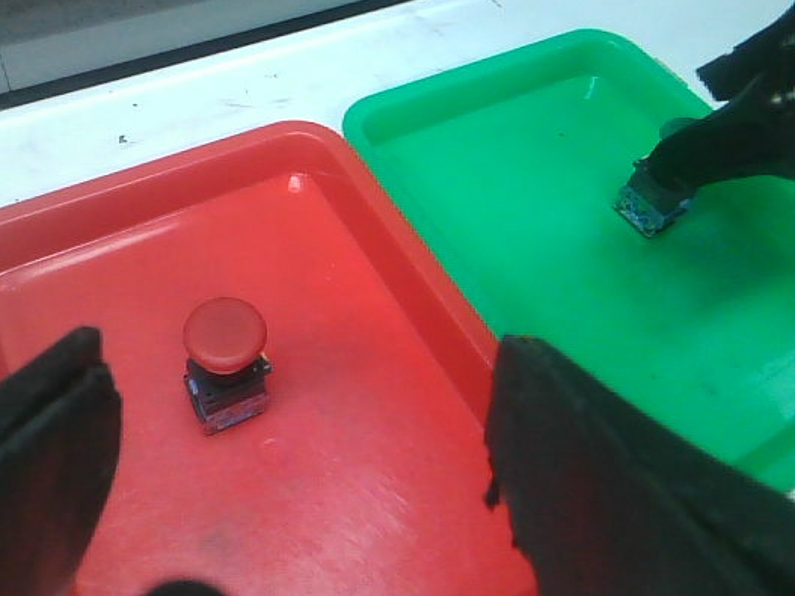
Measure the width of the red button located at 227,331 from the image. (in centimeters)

3.6

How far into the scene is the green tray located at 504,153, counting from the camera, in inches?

21.0

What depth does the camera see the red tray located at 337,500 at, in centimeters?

36.8

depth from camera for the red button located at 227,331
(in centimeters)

33.8

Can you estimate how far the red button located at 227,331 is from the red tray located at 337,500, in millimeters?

106

